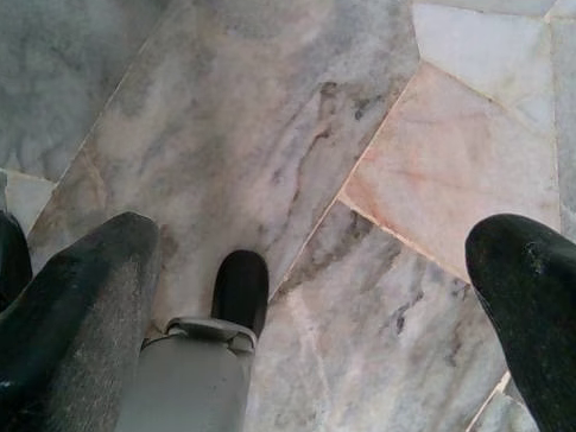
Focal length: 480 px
How far off is the spot at pixel [339, 424] from whoever took this picture? I need it in millimetres.
Approx. 660 mm.
checking depth order, the spot at pixel [387, 29] or the spot at pixel [489, 226] nearer the camera?
The spot at pixel [489, 226].
Give me the depth of the spot at pixel [96, 245]. I need it in millimetres.
Approx. 85 mm.
Guess how far the spot at pixel [124, 175] is from the lens. I need it in millimetres.
Approx. 633 mm.
depth of the spot at pixel [190, 288]
I need it in millimetres.
Approx. 646 mm.
what depth is the spot at pixel [128, 209] at
I need it in millimetres.
Approx. 638 mm.
Not the pixel distance, the real one: how far is the spot at pixel [339, 424] from the spot at pixel [190, 288]? I need it in millimetres.
Approx. 270 mm.
